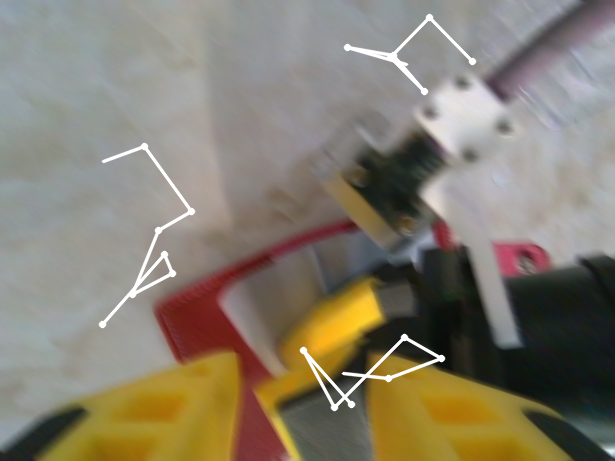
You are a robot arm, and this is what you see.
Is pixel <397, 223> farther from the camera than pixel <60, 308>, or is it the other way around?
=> pixel <60, 308>
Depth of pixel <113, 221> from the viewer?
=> 15 cm
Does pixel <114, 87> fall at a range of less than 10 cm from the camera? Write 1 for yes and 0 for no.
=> 0
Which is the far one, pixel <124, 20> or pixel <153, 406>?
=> pixel <124, 20>
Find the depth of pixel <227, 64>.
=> 17 cm
